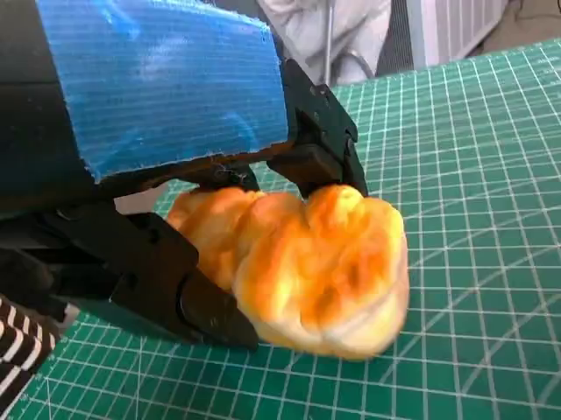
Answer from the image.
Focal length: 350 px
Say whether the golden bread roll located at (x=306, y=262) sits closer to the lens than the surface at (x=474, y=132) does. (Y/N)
Y
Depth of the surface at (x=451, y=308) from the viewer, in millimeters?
around 141 mm
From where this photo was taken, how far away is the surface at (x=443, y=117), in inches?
around 9.2 in
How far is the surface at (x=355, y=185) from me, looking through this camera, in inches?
around 5.9 in
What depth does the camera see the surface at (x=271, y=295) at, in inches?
around 4.9 in
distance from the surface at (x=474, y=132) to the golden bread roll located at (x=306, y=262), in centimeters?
around 15.4 cm
